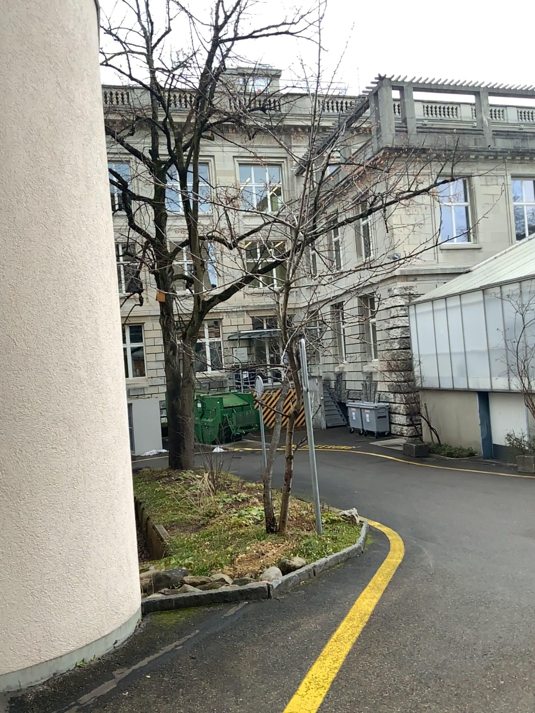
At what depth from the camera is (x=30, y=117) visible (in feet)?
11.2

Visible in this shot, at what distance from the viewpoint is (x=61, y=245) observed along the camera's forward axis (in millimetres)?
3555

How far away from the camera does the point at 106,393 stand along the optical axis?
3.93 m

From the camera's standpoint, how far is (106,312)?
13.2 ft

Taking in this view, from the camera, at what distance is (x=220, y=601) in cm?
447

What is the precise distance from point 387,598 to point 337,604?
14.3 inches

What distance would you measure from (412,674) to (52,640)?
1972mm

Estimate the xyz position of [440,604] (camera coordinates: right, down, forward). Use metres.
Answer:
(1.20, 1.76, 4.08)

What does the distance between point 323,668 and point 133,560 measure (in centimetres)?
144

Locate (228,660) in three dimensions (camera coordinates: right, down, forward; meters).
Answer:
(-0.22, 1.79, 3.42)

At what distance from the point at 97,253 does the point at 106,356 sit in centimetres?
68

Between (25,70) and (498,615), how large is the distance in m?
4.45

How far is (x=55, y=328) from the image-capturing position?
3.47 m

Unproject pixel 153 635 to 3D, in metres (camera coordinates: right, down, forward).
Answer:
(-0.73, 1.84, 3.82)

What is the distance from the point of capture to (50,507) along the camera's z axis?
3334 mm

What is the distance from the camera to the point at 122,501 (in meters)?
3.92

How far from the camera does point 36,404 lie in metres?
3.31
